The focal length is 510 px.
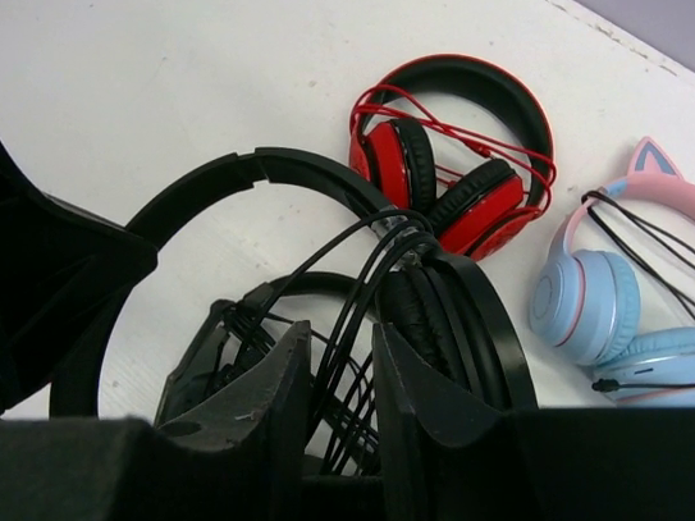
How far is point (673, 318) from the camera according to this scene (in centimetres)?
41.4

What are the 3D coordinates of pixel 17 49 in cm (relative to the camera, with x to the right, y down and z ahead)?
(-31.4, -20.1, 46.8)

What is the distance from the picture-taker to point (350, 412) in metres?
0.357

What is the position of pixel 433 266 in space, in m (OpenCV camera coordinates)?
(0.028, 0.002, 0.166)

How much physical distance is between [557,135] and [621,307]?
192 millimetres

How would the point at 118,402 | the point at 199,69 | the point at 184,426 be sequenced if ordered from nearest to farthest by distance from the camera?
the point at 184,426, the point at 118,402, the point at 199,69

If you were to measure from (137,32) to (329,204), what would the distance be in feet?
0.840

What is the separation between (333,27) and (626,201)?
1.032 ft

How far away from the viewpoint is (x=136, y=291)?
411 mm

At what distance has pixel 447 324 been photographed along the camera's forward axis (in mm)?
152

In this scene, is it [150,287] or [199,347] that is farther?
[150,287]

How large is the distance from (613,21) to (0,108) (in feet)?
1.947

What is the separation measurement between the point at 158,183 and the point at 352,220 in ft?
0.567

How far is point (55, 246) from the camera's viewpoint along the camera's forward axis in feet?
0.494

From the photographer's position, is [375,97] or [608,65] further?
[608,65]

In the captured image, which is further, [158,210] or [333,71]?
[333,71]

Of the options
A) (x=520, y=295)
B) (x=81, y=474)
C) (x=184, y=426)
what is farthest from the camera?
(x=520, y=295)

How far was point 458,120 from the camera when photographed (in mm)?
459

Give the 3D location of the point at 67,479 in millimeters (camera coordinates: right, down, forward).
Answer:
(-21, 16, 37)

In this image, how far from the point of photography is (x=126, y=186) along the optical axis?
0.435 m

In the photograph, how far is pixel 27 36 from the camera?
1.547 feet

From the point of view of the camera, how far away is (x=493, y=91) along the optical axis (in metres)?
0.441

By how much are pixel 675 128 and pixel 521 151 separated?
0.187m
